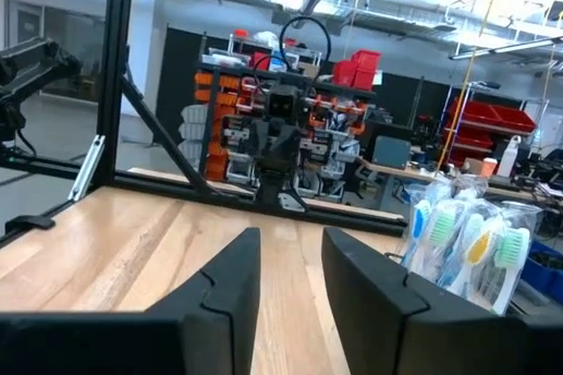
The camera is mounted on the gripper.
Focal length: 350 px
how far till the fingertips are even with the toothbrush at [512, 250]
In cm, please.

11.0

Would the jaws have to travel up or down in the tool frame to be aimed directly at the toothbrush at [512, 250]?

down

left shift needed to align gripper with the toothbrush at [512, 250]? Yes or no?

No

